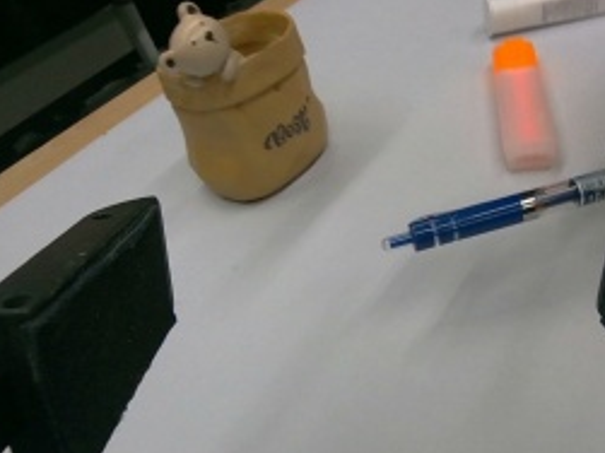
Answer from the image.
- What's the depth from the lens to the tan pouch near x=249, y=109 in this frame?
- Approx. 26.6 cm.
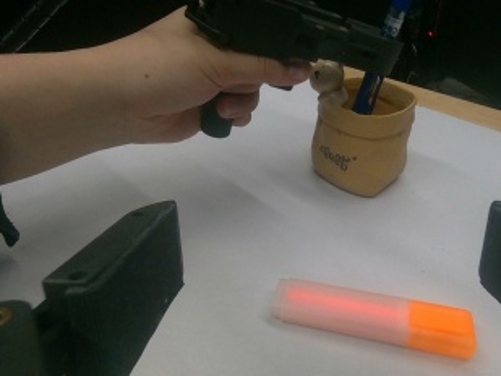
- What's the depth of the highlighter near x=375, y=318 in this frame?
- Approx. 19.8 cm.
